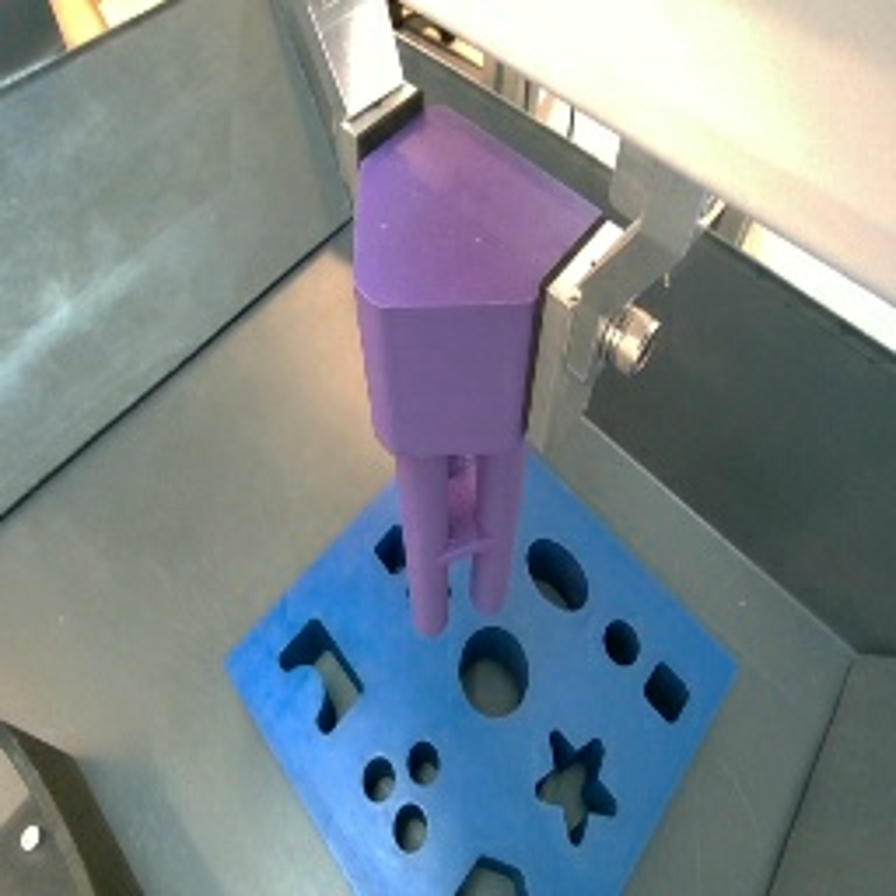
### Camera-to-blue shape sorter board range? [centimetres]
Looks like 32.6 centimeters.

